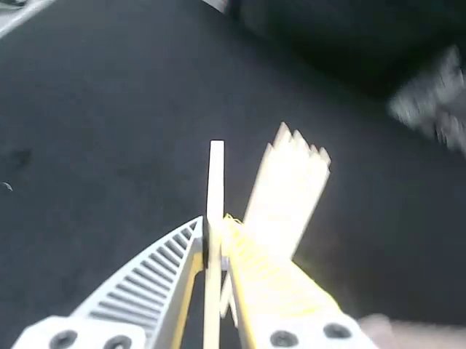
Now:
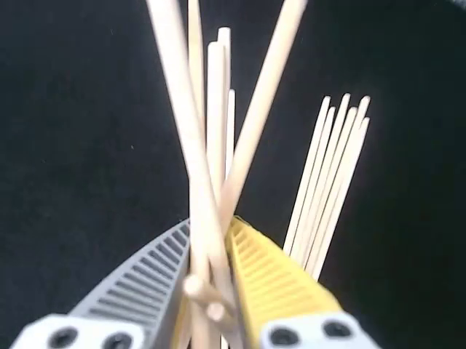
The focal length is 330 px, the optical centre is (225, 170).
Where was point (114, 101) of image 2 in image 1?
[163, 129]
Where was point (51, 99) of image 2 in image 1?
[123, 123]
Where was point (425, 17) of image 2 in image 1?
[356, 103]
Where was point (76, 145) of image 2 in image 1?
[135, 152]
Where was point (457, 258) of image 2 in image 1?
[376, 251]
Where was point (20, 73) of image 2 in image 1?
[106, 106]
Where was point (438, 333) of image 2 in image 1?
[364, 301]
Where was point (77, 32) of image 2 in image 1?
[145, 87]
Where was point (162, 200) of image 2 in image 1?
[185, 192]
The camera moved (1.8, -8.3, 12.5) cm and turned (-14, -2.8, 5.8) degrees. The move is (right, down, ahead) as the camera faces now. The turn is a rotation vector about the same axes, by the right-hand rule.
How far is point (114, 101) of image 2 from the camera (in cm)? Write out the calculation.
In image 1: (163, 129)
Lens distortion: small
With the camera's turn undone = (163, 129) rotated by (14, 2.8, -5.8) degrees = (168, 50)
Disparity in x = 168 - 114 = 54 px
Pixels from centre = 168 - 225 = -57 px
Depth = (focal length * move right - pixels from centre * move ahead) / disparity = (330 * 1.8 - (-57) * 12.5) / 54 = (594 - (-712.5)) / 54 = 1306.5 / 54 = 24.2 cm
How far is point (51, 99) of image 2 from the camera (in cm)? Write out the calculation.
In image 1: (123, 123)
Lens distortion: small
With the camera's turn undone = (123, 123) rotated by (14, 2.8, -5.8) degrees = (126, 48)
Disparity in x = 126 - 51 = 75 px
Pixels from centre = 126 - 225 = -99 px
Depth = (focal length * move right - pixels from centre * move ahead) / disparity = (330 * 1.8 - (-99) * 12.5) / 75 = (594 - (-1237.5)) / 75 = 1831.5 / 75 = 24.4 cm
